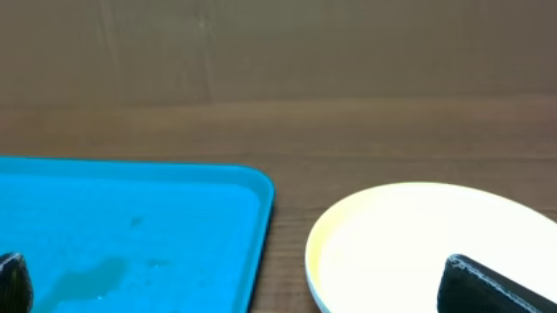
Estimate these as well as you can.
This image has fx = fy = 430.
- From the camera, how far is the spot at pixel column 273, row 168? [inches] Leave out the unit.
= 18.4
- From where this photo was taken, how far away is the spot at pixel column 162, row 55? [inches] Leave out the unit.
= 24.0
- Which is nearest the camera out of the spot at pixel column 303, row 100 and the spot at pixel column 270, row 300?
= spot at pixel column 270, row 300
